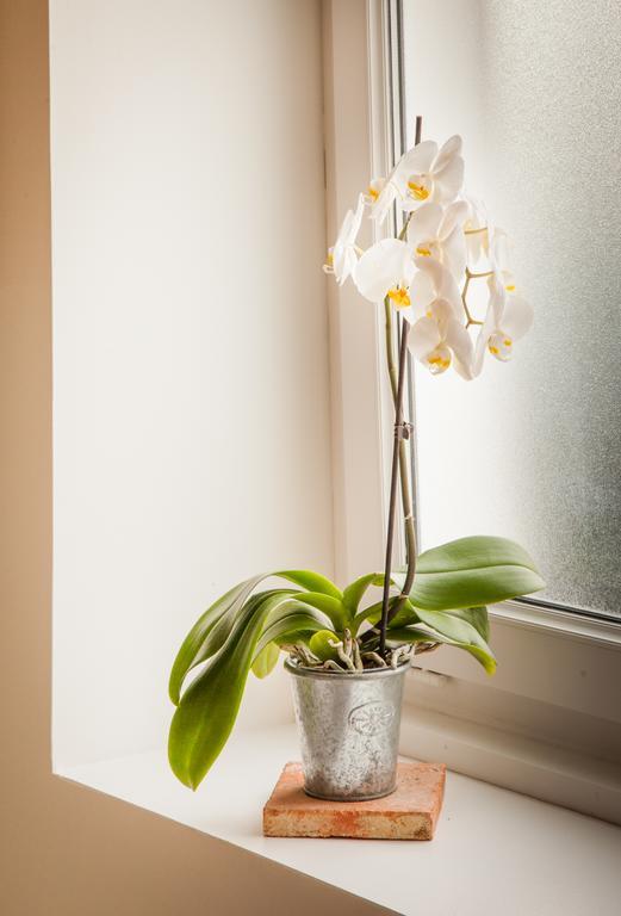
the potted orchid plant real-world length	2 feet
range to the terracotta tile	5 feet
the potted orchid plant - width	1 foot
